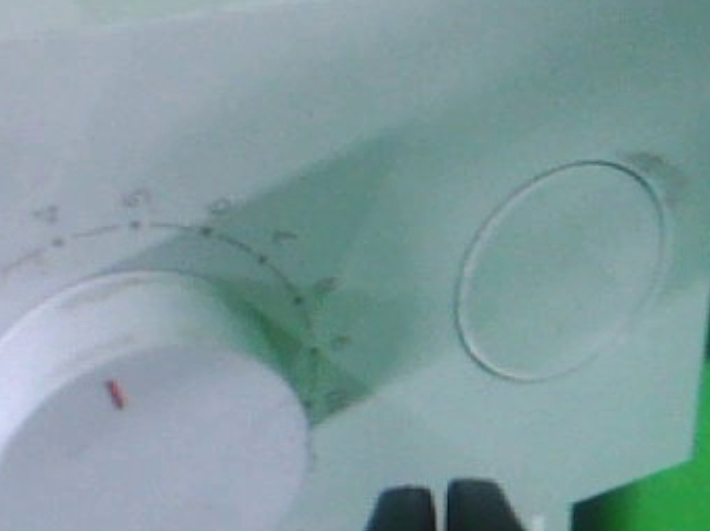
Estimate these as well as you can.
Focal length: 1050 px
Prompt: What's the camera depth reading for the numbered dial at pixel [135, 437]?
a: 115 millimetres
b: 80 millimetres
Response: a

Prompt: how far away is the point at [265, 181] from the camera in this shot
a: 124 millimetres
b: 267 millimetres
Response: a

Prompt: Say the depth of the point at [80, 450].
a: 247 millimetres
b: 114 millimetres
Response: b

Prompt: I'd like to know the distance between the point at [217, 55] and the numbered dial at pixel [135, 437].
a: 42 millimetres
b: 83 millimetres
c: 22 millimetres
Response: a

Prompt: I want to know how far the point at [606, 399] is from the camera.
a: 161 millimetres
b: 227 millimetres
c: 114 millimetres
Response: a

